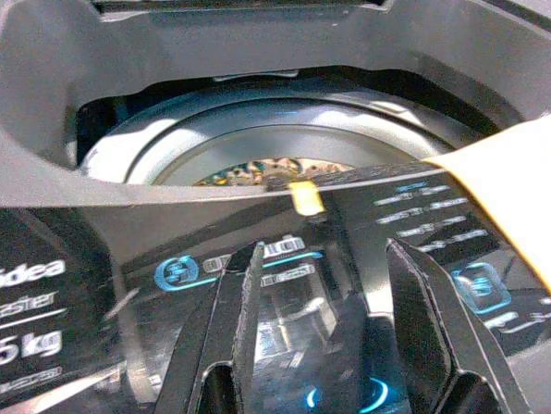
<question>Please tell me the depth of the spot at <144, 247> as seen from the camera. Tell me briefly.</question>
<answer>Around 122mm.</answer>
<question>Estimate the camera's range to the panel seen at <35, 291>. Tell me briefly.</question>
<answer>Depth: 112mm.</answer>
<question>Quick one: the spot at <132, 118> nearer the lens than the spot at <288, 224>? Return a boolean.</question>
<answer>False</answer>
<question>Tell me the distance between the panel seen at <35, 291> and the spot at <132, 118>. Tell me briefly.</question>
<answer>It's about 336mm.</answer>
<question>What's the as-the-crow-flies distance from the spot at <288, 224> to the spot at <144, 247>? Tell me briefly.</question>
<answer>About 50mm.</answer>
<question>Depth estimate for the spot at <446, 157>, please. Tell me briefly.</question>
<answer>Its depth is about 173mm.</answer>
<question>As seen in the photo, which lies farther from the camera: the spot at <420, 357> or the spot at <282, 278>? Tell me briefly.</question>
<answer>The farther one is the spot at <282, 278>.</answer>
